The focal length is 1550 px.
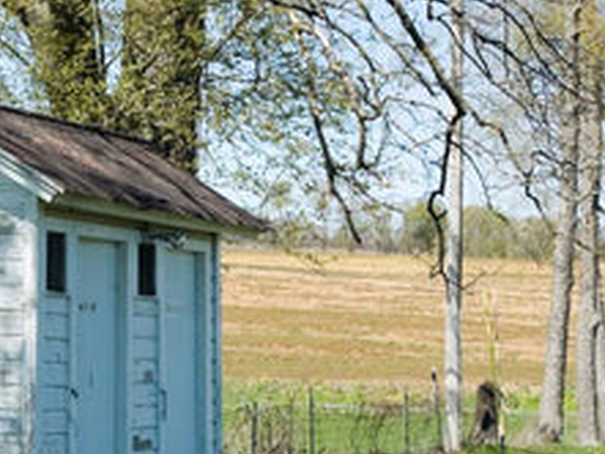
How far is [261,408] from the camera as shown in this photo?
23266 millimetres

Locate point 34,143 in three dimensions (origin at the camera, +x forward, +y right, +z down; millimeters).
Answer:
(9972, -1744, -543)

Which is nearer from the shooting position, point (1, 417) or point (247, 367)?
point (1, 417)

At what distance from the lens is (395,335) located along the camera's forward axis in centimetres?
6554

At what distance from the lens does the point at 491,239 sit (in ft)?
86.9

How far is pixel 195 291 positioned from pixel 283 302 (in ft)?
205

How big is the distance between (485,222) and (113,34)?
8.15 meters

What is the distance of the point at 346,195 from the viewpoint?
15.5 metres

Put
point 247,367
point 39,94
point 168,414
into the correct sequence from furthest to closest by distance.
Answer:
point 247,367 > point 39,94 > point 168,414

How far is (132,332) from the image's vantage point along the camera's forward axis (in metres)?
10.7

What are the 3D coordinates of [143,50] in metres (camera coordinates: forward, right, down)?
(15.08, -1.55, -1.73)

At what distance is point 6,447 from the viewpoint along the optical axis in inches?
368

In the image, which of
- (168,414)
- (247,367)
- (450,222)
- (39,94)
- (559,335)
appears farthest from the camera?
(247,367)

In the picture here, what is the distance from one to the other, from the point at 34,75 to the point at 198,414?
191 inches

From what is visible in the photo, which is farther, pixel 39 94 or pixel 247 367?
pixel 247 367

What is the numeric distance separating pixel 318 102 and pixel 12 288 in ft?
21.0

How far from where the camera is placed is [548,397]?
31152 mm

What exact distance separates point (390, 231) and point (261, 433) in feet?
19.4

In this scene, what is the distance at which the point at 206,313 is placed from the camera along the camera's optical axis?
470 inches

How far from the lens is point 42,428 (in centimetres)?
941

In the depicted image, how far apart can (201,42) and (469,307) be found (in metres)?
59.5

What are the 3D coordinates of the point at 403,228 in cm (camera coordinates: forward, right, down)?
(1548, 99, 1)
